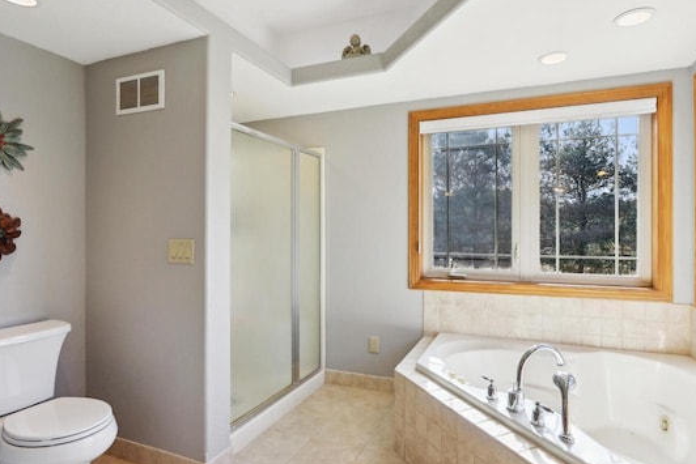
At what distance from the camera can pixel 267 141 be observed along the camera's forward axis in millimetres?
2566

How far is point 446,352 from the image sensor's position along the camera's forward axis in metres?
2.51

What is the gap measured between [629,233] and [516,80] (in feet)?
4.02

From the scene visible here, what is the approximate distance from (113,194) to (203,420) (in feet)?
4.14

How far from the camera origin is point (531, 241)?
2.72 m

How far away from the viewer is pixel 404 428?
6.97 feet

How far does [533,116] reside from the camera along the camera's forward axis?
259 cm

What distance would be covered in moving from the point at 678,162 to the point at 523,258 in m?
1.04

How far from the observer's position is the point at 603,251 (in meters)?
2.58

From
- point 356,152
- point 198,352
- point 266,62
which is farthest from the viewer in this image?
point 356,152

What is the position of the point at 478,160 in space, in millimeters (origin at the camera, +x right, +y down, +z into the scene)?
(945, -522, 2862)

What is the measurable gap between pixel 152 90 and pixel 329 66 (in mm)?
1013

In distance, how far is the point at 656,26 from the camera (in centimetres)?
178

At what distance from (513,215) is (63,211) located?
8.94 ft

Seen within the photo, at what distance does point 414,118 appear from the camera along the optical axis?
9.53 feet

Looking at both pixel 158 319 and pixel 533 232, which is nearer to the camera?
pixel 158 319

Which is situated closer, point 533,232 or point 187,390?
point 187,390

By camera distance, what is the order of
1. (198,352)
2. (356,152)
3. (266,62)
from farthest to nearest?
(356,152) > (266,62) > (198,352)

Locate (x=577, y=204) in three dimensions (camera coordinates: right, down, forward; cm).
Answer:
(154, -18, 262)

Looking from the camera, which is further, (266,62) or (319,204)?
(319,204)

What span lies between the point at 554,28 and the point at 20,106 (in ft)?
8.55

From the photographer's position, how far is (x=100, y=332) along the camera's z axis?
226 centimetres

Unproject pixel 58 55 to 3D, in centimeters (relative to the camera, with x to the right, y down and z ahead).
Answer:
(-152, -93, 216)
